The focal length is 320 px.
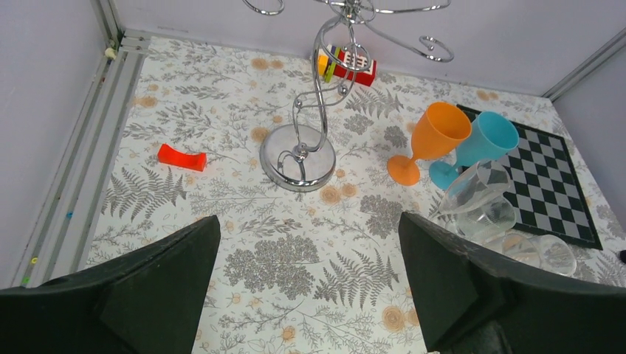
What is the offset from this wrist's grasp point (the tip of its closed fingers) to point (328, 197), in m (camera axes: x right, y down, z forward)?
(0.028, 0.013, 0.449)

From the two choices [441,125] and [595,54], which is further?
[595,54]

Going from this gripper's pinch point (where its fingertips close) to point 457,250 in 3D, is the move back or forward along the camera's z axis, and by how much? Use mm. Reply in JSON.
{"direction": "back", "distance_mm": 55}

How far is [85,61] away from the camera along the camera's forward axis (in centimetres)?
59.7

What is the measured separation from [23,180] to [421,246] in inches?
22.55

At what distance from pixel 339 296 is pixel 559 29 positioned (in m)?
0.821

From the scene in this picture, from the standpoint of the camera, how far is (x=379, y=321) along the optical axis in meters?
0.509

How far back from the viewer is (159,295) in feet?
0.297

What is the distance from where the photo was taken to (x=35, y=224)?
0.470 metres

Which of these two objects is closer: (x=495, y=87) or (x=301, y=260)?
(x=301, y=260)

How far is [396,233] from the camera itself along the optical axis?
1.951 feet

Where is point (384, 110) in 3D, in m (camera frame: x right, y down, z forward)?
(0.166, -0.166, 0.750)

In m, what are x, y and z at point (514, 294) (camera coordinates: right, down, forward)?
(0.041, 0.023, 0.064)

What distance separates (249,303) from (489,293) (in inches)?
17.90

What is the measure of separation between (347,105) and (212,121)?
11.82 inches

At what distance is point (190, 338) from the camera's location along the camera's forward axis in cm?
11.4

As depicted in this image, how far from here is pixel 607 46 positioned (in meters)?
0.809

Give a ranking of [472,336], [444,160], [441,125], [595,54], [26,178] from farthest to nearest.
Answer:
1. [595,54]
2. [444,160]
3. [441,125]
4. [26,178]
5. [472,336]

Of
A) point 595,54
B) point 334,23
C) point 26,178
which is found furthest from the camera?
point 595,54

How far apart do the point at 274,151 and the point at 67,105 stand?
0.368 metres

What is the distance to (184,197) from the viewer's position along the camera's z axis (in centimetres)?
53.2

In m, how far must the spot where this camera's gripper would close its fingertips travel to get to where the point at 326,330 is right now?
0.395

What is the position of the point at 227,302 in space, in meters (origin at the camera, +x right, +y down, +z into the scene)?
(-0.129, 0.181, 0.470)

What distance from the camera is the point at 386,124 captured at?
0.729m

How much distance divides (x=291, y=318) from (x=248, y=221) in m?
0.170

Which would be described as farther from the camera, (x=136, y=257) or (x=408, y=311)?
(x=408, y=311)

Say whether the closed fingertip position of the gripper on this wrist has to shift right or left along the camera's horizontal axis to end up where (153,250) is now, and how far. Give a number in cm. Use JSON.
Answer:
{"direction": "left", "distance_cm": 4.7}
